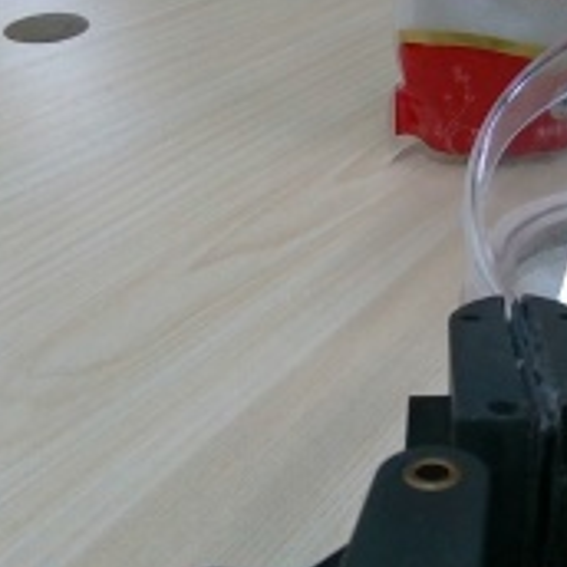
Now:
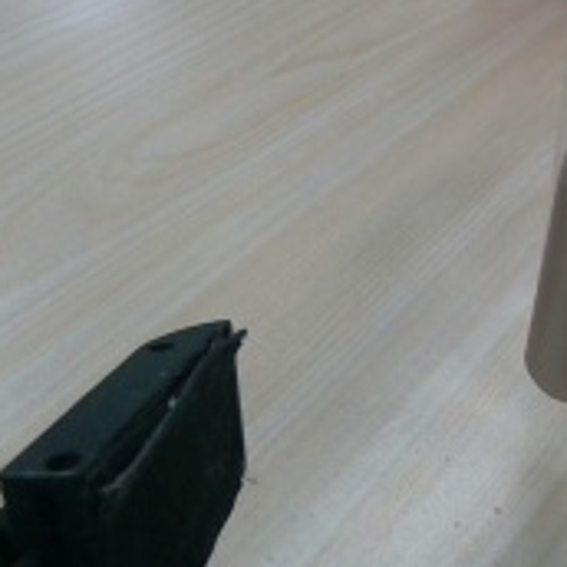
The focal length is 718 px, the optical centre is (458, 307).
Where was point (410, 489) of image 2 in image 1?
out of view
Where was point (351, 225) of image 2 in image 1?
[256, 457]
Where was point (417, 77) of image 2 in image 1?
[337, 273]
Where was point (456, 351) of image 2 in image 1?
out of view
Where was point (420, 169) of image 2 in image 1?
[332, 387]
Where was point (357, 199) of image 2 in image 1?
[265, 424]
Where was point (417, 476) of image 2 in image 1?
out of view
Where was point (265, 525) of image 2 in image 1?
out of view
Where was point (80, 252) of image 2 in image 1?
out of view
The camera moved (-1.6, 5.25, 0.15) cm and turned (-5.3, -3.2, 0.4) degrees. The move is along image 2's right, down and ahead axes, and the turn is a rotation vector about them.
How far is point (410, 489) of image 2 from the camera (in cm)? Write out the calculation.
Same point in image 1: out of view, so can't triangulate
Estimated depth ≈ 17.1 cm
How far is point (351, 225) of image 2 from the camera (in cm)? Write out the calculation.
Same point in image 1: (256, 457)
Lens distortion: small
Corrected for the turn = (256, 457) rotated by (5.3, 3.2, -0.4) degrees = (302, 388)
Parallax in y = 388 - 225 = 163 px
Pixels from centre = 388 - 307 = 81 px
Depth = (focal length × move down - pixels from centre × move ahead) / parallax = (718 × 5.25 - 81 × 0.15) / 163 = (3769.5 - 12.15) / 163 = 3757.35 / 163 = 23.1 cm
